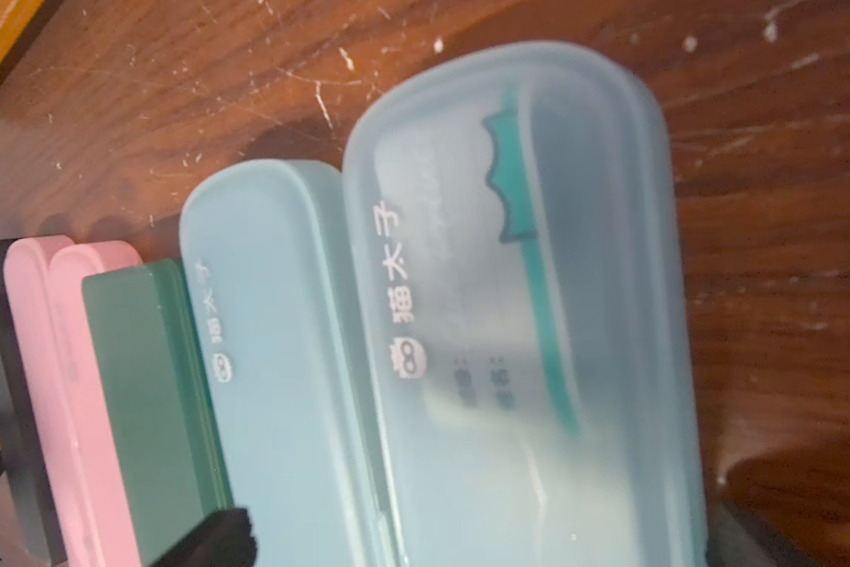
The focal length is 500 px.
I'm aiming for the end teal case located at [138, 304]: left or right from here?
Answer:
The answer is left.
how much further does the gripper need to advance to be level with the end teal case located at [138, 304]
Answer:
Estimated 9.1 cm.
